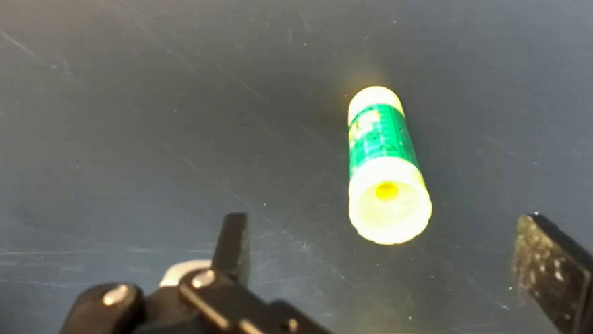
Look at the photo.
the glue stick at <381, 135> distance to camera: 0.215 metres.
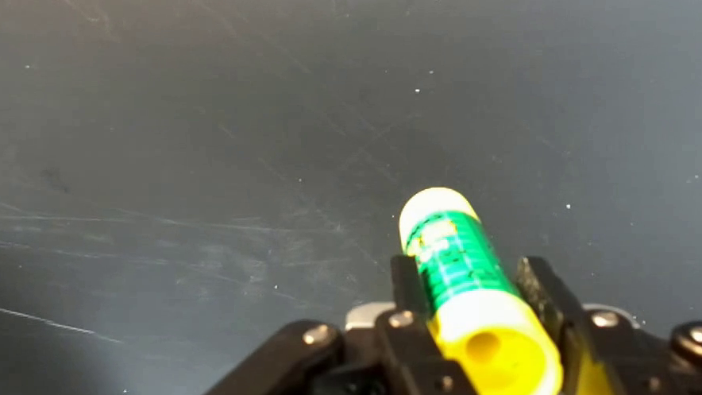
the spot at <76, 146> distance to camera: 0.394 metres.
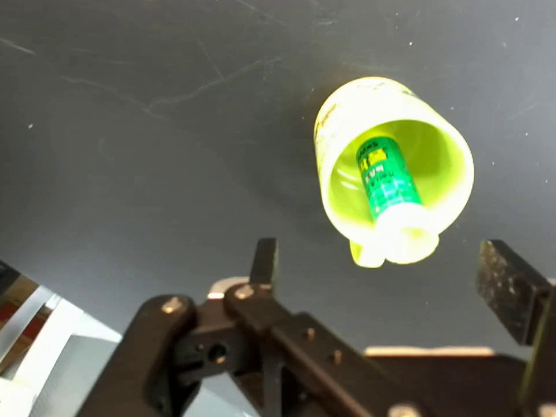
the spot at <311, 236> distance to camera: 0.369 metres.
